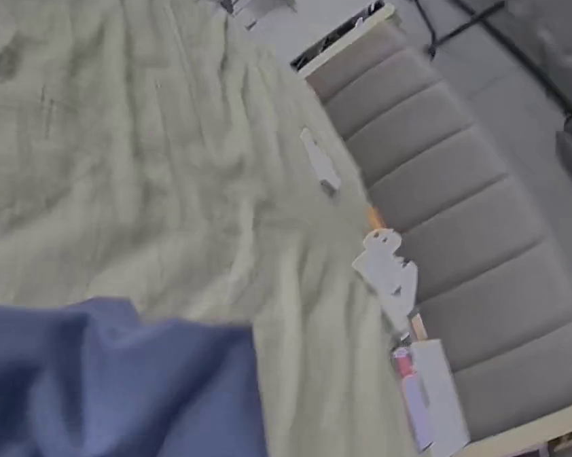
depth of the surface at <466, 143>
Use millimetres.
863 millimetres
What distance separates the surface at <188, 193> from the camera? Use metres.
0.312 metres
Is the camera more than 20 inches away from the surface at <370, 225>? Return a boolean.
true
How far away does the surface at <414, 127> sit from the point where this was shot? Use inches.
37.3 inches
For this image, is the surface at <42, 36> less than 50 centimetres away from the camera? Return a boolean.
true
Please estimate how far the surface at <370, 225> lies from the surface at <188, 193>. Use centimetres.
58.4 centimetres
